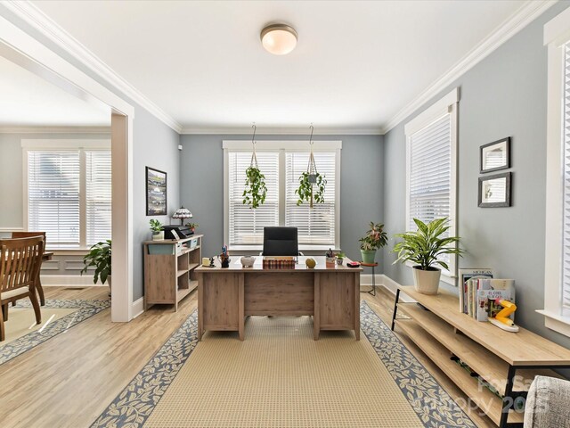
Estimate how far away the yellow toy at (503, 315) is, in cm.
192.3
